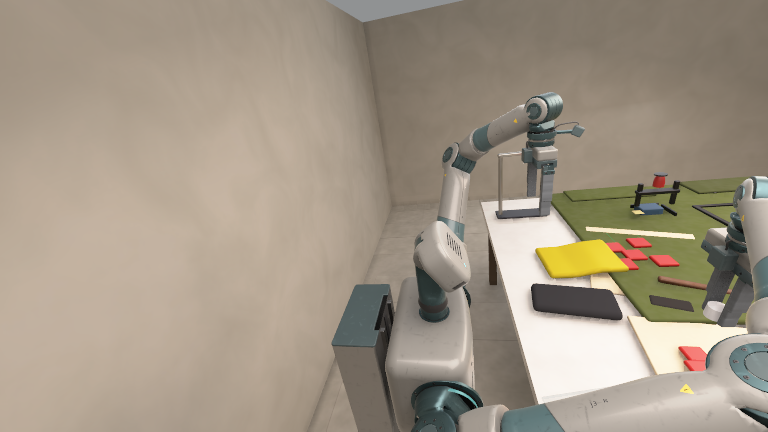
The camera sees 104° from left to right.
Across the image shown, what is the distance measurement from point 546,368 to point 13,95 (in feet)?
5.654

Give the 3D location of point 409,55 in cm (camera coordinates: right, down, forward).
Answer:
(32.2, -202.9, 381.1)

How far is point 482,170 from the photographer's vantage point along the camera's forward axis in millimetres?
4269

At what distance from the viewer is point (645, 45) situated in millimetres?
3363

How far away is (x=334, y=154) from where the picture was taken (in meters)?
2.522

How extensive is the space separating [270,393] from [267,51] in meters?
1.786

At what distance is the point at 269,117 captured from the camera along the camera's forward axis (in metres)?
1.632

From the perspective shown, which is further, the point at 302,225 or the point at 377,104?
the point at 377,104

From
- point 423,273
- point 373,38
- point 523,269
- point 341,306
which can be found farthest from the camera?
point 373,38

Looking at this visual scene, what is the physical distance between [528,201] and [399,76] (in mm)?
2459

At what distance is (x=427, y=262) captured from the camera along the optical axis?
1.826ft

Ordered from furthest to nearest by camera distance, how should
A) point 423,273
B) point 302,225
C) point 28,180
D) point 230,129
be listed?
point 302,225, point 230,129, point 28,180, point 423,273

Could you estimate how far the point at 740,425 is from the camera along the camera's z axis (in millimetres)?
316

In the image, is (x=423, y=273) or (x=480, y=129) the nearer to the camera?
(x=423, y=273)

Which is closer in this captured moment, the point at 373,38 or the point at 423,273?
the point at 423,273

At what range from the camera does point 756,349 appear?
1.102ft

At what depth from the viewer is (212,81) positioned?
4.093 ft

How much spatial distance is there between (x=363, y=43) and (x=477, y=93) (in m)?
1.559

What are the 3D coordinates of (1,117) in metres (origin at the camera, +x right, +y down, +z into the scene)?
(-0.823, -0.212, 0.649)

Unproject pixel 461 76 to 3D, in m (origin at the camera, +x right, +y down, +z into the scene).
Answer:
(0.979, -1.763, 3.810)

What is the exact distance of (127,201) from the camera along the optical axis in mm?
889

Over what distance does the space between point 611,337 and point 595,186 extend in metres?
3.604

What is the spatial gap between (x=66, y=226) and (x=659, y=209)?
109.05 inches
